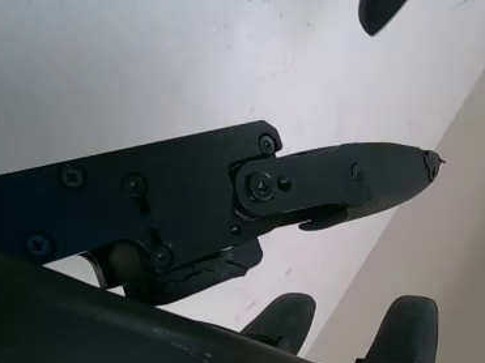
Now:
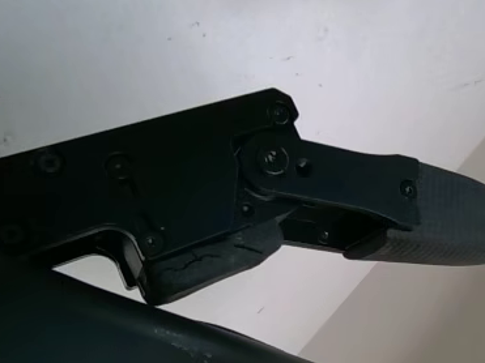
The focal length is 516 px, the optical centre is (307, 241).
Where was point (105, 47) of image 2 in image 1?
[65, 14]
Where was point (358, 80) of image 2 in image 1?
[348, 12]
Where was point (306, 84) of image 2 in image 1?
[292, 24]
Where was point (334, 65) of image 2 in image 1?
[318, 0]
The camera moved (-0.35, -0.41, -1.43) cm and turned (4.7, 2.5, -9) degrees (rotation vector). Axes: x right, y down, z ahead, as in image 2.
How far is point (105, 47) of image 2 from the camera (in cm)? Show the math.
In image 1: (65, 14)
Lens distortion: small
With the camera's turn undone = (65, 14) rotated by (-4.7, -2.5, 9) degrees = (81, 23)
Parallax in x = 81 - 105 = -24 px
Pixels from centre = 81 - 307 = -226 px
Depth = (focal length * move right - pixels from centre * move ahead) / parallax = (516 * (-0.35) - (-226) * (-1.43)) / (-24) = (-180.6 - 323.18) / (-24) = -503.78 / (-24) = 21.0 cm
